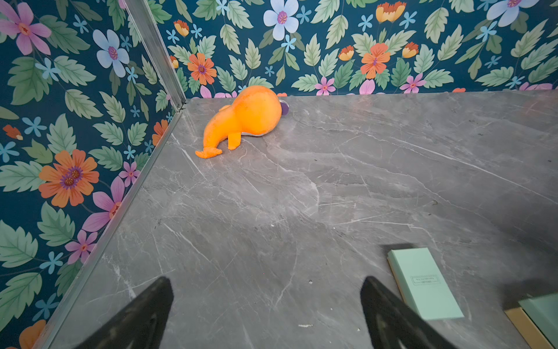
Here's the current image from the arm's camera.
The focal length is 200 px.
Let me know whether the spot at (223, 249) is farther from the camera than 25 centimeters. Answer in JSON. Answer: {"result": true}
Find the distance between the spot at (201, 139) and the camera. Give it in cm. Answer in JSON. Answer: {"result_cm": 50.5}
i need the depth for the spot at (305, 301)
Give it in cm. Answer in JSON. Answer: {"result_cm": 27.8}
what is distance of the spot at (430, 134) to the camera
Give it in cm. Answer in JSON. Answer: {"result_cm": 44.8}
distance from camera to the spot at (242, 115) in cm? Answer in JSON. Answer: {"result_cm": 44.1}
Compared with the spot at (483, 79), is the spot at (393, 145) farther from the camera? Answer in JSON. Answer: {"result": false}
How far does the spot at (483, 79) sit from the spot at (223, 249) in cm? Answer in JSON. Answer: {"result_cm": 74.6}
